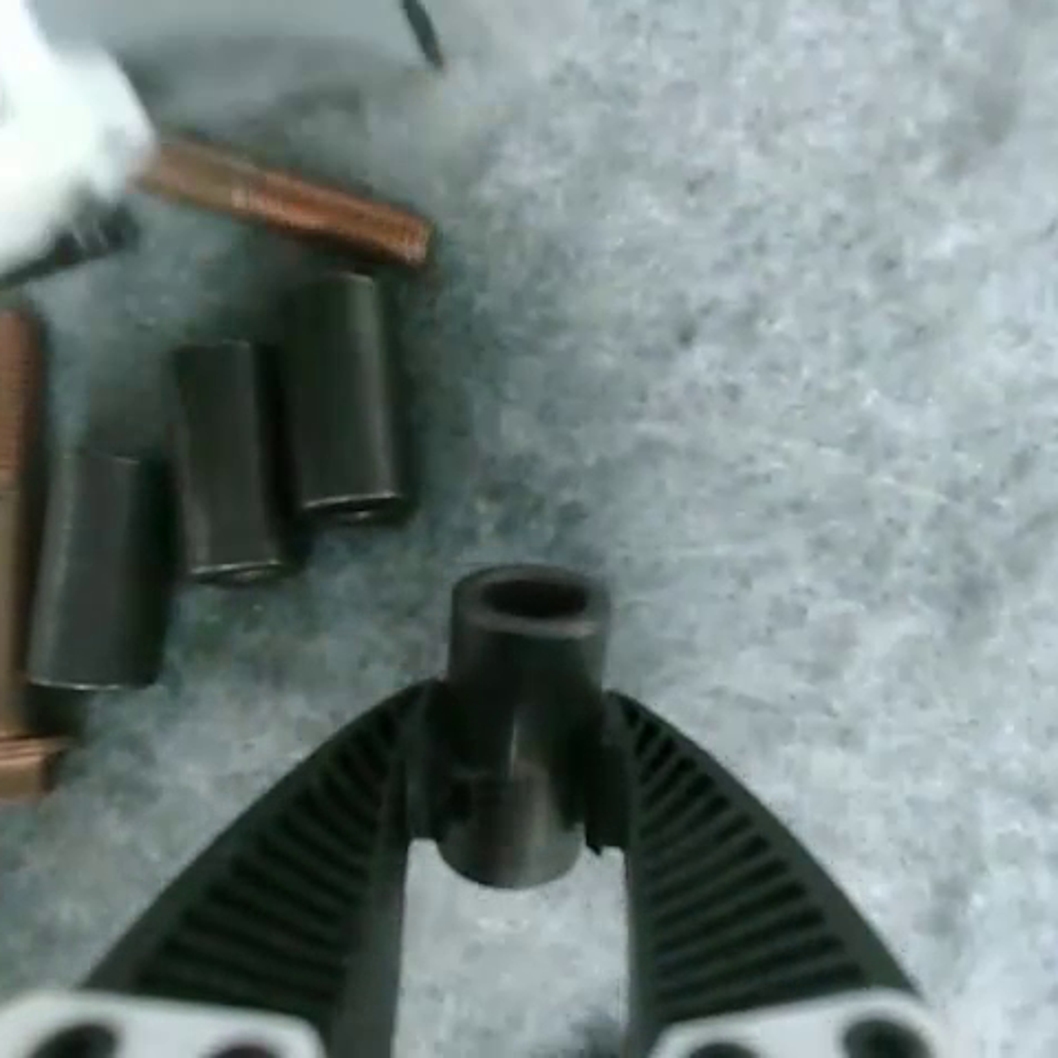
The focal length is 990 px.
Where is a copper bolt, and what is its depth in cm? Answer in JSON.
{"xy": [192, 175], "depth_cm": 15.7}
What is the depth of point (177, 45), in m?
0.160
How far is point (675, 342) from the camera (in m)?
0.154
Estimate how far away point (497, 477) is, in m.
0.153
